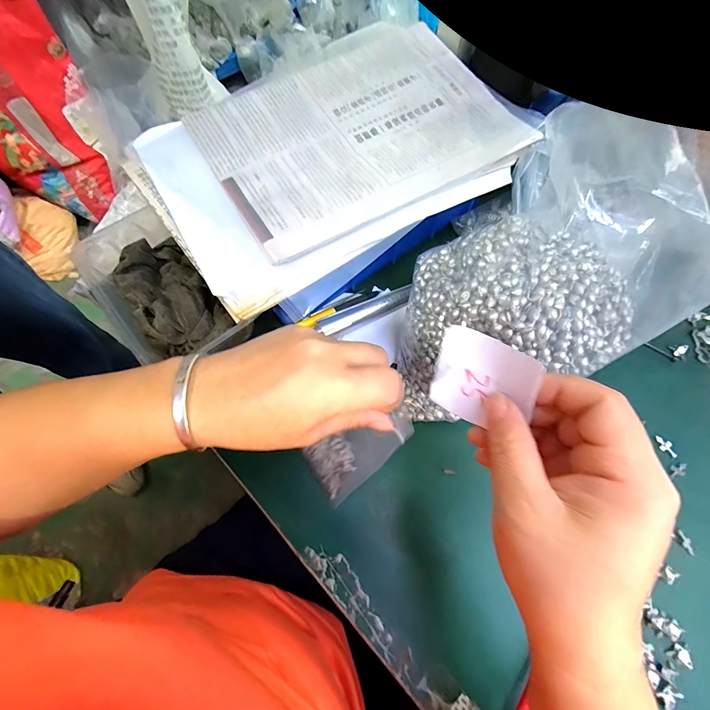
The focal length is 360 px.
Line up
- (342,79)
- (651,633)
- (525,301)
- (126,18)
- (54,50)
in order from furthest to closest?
(126,18), (54,50), (342,79), (651,633), (525,301)

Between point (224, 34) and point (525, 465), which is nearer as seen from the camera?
point (525, 465)

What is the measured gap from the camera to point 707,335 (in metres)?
0.368

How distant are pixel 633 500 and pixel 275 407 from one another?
0.155 metres

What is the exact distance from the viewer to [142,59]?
1.249 meters

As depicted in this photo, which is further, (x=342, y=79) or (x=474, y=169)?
(x=342, y=79)

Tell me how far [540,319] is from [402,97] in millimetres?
259

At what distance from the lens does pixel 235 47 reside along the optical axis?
1.379m

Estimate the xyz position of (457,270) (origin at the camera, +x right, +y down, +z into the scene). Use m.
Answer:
(0.081, -0.066, 0.285)

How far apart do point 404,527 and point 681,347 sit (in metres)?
0.328

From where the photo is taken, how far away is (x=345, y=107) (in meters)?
0.341

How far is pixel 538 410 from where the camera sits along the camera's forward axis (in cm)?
18.4

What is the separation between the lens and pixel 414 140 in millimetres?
330

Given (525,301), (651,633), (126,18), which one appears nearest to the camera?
(525,301)

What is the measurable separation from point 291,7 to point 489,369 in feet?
5.852

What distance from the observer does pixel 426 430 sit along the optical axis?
1.066 feet

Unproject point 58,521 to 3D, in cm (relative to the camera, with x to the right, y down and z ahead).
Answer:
(-78.5, 44.2, 95.9)

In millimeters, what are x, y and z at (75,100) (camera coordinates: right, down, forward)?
(-826, -750, 1070)

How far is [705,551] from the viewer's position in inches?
11.66

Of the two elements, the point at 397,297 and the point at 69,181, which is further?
the point at 69,181

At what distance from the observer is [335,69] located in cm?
35.4

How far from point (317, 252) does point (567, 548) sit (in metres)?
0.238

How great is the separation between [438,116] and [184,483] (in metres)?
0.965
